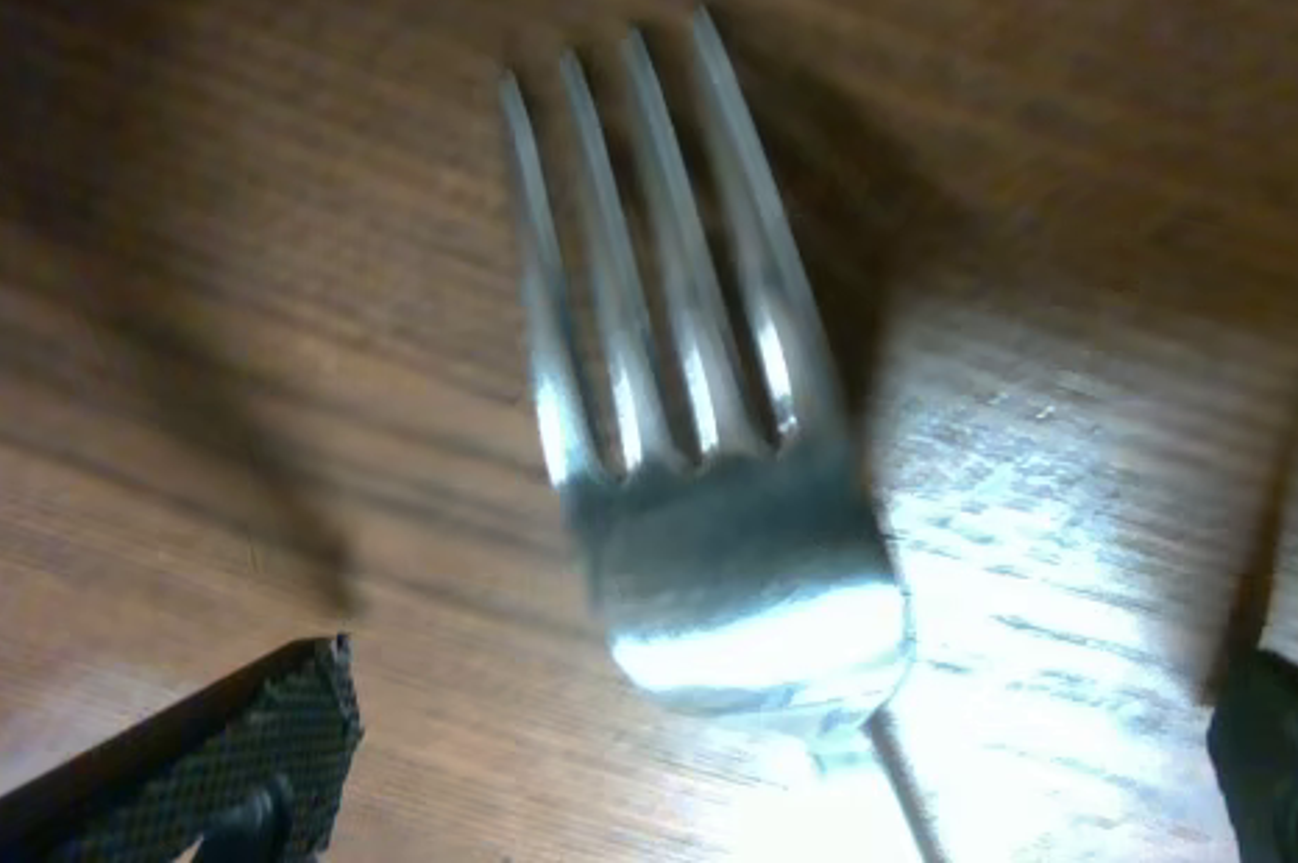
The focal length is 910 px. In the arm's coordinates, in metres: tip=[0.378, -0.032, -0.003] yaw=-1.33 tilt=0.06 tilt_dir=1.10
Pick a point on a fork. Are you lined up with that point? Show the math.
Fork: pixel (736, 558)
Spot straight below the gripper: (776, 646)
Offset right in the image ≈ -0.003 m
Offset up in the image ≈ 0.018 m
Image right, in the arm's axes = (cos(yaw), sin(yaw)) = (cos(-1.33), sin(-1.33)) = (0.238, -0.971)
Image up, in the arm's axes = (-sin(yaw), cos(yaw)) = (0.971, 0.238)
Move = offset right · image right + offset up · image up = -0.003 · (0.238, -0.971) + 0.018 · (0.971, 0.238) = (0.017, 0.007) m
Target = tip + move = (0.378, -0.032) + (0.017, 0.007) = (0.395, -0.025) m
Length of the move = √(0.017² + 0.007²) = 0.018 m
Lined up (within 0.02 m)? 0.018 < 0.02, so yes
